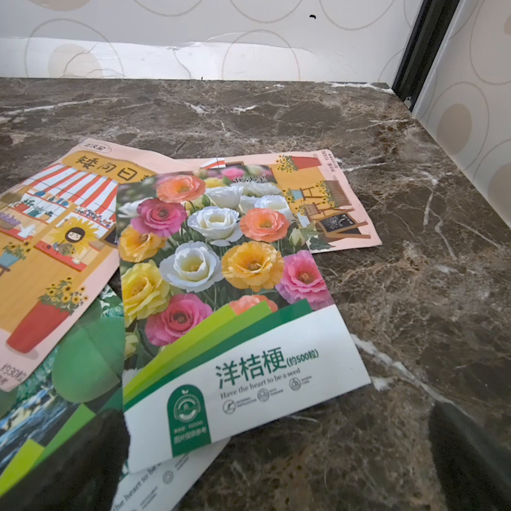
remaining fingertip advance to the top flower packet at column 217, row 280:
10 centimeters
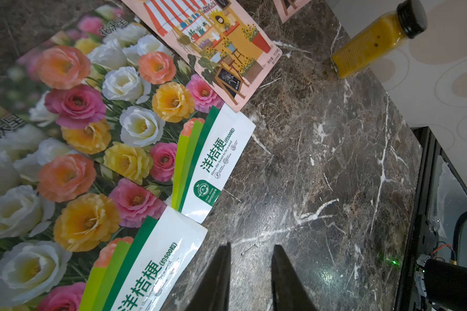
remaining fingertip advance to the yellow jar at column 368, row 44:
22 centimeters
